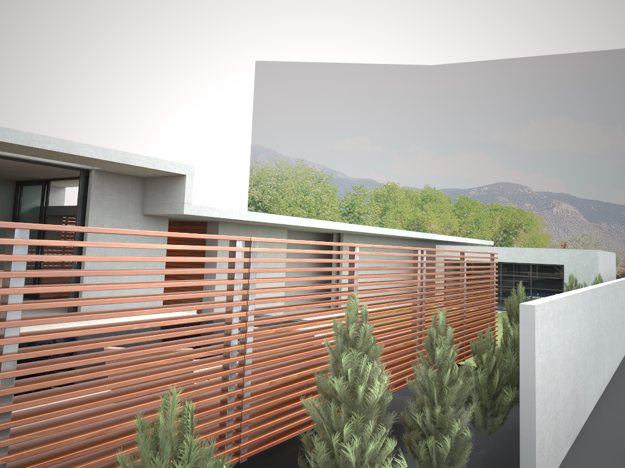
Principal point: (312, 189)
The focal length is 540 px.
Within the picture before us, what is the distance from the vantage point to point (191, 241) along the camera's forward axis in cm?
1645

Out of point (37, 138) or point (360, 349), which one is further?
point (37, 138)

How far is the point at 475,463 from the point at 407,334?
2.23 m

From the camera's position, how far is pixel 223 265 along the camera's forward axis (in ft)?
51.4

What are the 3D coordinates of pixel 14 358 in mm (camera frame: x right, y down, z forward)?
(-1552, 885, 2808)

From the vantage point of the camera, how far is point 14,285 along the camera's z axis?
2855 millimetres

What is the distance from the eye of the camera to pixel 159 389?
141 inches

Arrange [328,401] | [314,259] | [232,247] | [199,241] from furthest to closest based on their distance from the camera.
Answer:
1. [199,241]
2. [314,259]
3. [232,247]
4. [328,401]

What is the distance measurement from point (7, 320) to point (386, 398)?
2669mm

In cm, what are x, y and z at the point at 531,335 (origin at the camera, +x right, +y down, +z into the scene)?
(263, 176, 648)

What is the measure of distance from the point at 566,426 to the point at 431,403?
3.67 meters

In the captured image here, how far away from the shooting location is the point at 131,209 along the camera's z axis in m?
13.1

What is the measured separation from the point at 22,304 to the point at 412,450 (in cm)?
426

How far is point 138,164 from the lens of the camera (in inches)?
451

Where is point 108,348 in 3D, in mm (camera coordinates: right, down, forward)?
(-1619, 1271, 4276)

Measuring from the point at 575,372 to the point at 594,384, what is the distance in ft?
7.90

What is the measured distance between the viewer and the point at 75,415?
10.5ft

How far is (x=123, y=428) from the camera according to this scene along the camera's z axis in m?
3.34

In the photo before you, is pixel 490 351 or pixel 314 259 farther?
pixel 490 351

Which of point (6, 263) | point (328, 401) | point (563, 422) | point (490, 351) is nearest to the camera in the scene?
point (6, 263)

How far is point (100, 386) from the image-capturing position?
10.6 ft

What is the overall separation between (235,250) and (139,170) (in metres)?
8.70

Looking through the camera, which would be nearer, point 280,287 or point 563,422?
point 280,287
